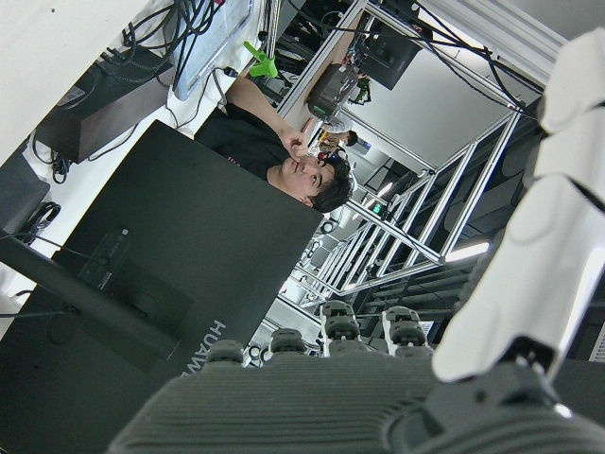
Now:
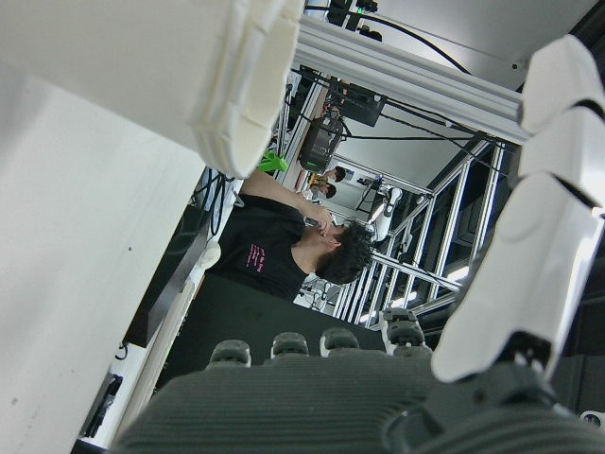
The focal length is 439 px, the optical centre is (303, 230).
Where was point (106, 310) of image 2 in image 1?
[20, 65]
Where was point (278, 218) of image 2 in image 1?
[264, 136]
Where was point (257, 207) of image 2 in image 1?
[243, 120]
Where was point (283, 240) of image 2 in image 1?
[261, 160]
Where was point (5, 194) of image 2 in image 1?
out of view
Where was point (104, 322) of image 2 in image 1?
[17, 78]
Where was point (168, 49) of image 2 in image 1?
out of view
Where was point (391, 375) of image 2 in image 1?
on the gripper
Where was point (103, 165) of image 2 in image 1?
out of view
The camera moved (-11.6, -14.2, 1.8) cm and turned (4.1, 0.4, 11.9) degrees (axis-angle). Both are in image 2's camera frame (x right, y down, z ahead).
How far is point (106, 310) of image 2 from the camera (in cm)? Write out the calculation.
In image 1: (20, 65)
Lens distortion: small
Corrected for the turn = (20, 65) rotated by (-4.1, -0.4, -11.9) degrees = (-3, 160)
Parallax in y = 160 - 310 = -150 px
Pixels from centre = 160 - 230 = -70 px
Depth = (focal length × move down - pixels from centre × move ahead) / parallax = (439 × (-14.2) - (-70) × 1.8) / (-150) = (-6233.8 - (-126)) / (-150) = -6107.8 / (-150) = 40.7 cm
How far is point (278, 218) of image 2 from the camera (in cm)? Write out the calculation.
In image 1: (264, 136)
Lens distortion: small
Corrected for the turn = (264, 136) rotated by (-4.1, -0.4, -11.9) degrees = (246, 178)
Parallax in y = 178 - 218 = -40 px
Pixels from centre = 178 - 230 = -52 px
Depth = (focal length × move down - pixels from centre × move ahead) / parallax = (439 × (-14.2) - (-52) × 1.8) / (-40) = (-6233.8 - (-93.6)) / (-40) = -6140.2 / (-40) = 153.5 cm
